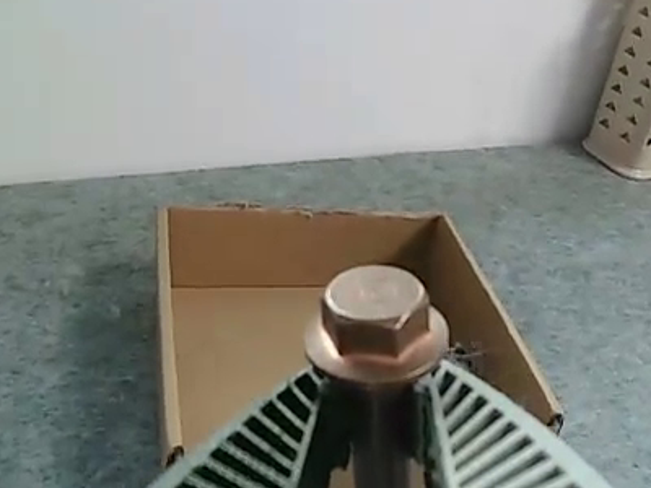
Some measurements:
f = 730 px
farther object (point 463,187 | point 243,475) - point 463,187
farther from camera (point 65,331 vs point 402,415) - point 65,331
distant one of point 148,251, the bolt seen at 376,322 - point 148,251
